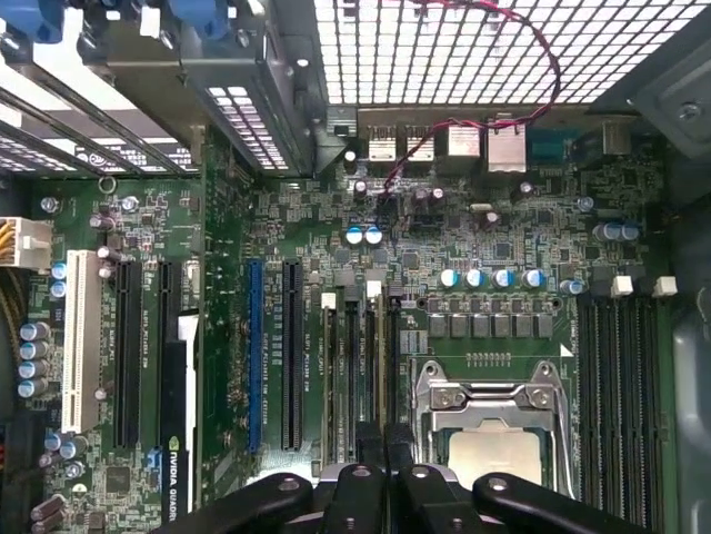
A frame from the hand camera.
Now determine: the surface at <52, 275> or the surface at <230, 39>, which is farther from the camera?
surface at <52, 275>
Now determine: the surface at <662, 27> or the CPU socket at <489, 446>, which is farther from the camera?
CPU socket at <489, 446>
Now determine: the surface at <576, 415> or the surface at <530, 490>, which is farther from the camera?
surface at <576, 415>
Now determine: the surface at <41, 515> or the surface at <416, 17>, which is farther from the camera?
surface at <41, 515>
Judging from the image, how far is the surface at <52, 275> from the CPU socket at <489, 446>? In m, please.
0.226
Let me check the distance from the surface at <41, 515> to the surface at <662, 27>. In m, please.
0.313
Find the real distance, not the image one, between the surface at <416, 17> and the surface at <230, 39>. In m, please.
0.053
